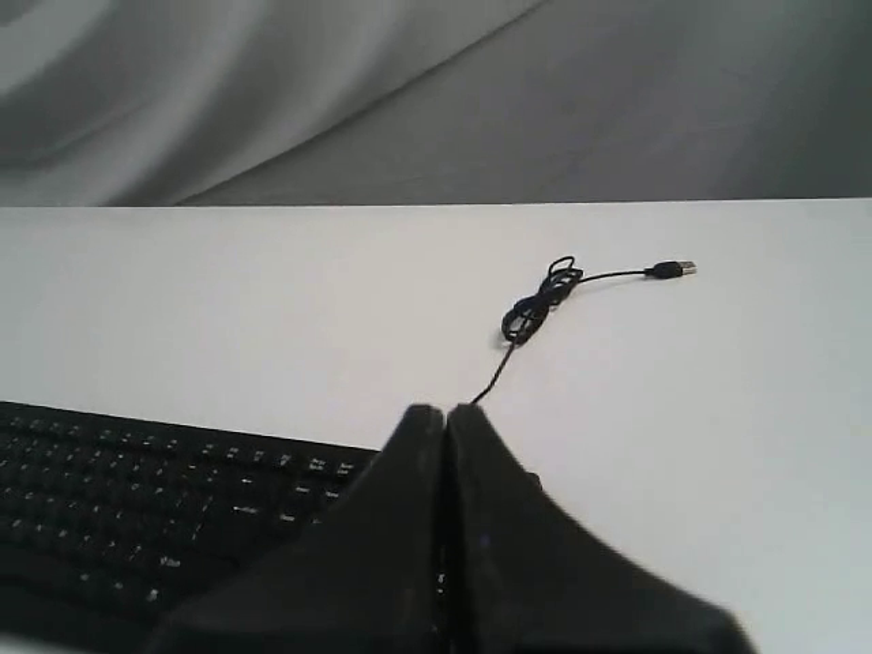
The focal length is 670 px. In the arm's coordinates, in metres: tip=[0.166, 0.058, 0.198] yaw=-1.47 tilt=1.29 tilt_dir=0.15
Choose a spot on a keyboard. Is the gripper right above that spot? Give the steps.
Keyboard: pixel (128, 517)
Spot straight below the gripper: below the picture
Gap right in the picture ~ -0.218 m
Gap up in the picture ~ 0.172 m
Picture right, in the arm's axes = (cos(yaw), sin(yaw)) = (cos(-1.47), sin(-1.47)) = (0.101, -0.995)
Picture up, in the arm's axes = (-sin(yaw), cos(yaw)) = (0.995, 0.101)
Move = gap right * picture right + gap up * picture up = -0.218 * (0.101, -0.995) + 0.172 * (0.995, 0.101) = (0.149, 0.234) m
Target = tip + move = (0.166, 0.058) + (0.149, 0.234) = (0.315, 0.292) m
Length of the move = sqrt(0.149**2 + 0.234**2) = 0.277 m
Lined up (within 0.02 m)? 0.277 >= 0.02, so no
